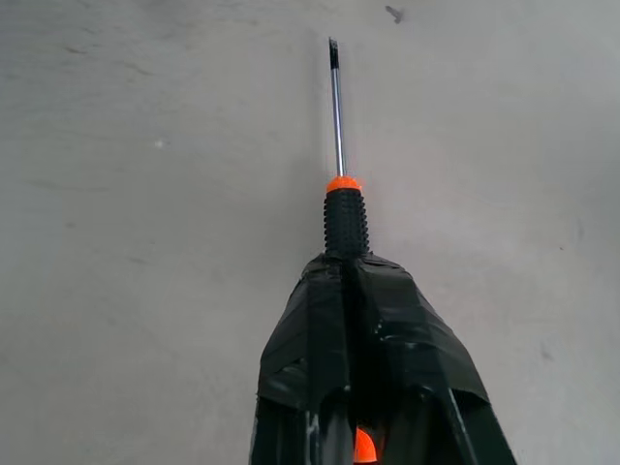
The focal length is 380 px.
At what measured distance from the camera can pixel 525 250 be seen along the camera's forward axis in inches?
4.98

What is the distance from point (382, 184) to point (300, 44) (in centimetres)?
6.0

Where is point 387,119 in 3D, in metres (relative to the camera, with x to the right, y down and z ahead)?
(0.029, -0.039, 0.132)

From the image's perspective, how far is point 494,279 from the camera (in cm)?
12.3

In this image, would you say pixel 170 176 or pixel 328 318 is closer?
pixel 328 318

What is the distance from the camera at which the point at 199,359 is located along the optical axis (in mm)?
107

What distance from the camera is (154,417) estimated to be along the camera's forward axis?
0.102 meters

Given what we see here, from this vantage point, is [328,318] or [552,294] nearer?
[328,318]

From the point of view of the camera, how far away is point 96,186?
11.9cm

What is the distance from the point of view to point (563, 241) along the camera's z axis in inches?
5.06

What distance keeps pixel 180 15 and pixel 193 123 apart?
0.145 ft

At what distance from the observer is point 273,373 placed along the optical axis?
0.193 ft

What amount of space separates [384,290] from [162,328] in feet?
0.228

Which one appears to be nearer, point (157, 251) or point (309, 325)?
point (309, 325)

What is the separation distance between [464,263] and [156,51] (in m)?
0.127

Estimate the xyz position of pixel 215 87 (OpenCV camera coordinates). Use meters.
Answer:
(-0.031, -0.050, 0.131)

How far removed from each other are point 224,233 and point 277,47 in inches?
2.79

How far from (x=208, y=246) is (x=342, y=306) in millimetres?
61

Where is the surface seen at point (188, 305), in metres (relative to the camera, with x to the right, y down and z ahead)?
(-0.034, 0.021, 0.111)

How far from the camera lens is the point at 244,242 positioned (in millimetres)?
117

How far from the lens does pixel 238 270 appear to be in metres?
0.115
